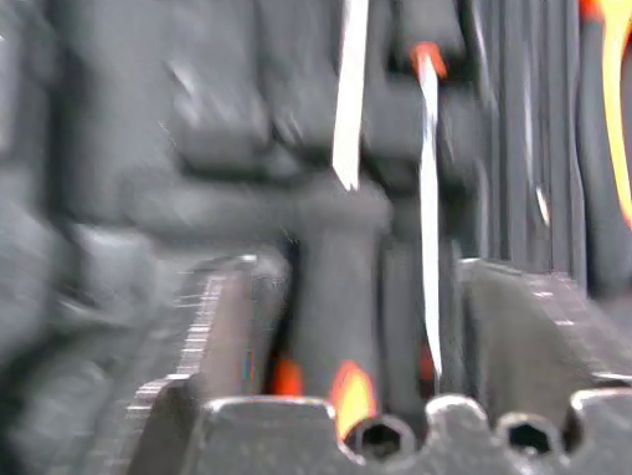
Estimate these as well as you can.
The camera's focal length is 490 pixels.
Q: The surface at (502, 55) is how far from the camera? Use m. Leave out the unit.
A: 0.13
Q: What's the range from the camera to the surface at (26, 285)? Use m. Leave out the unit.
A: 0.12
Q: What's the length of the vector from the surface at (257, 112) to the surface at (466, 30)? Use m. Leave out the unit.
A: 0.06
Q: please estimate depth for the surface at (313, 177)
Use m. Leave out the unit.
A: 0.13
Q: What depth does the camera see the surface at (466, 30) at? Use m. Leave out the unit.
A: 0.14
Q: What's the depth of the surface at (94, 177) in this frame? Use m. Leave out the unit.
A: 0.13
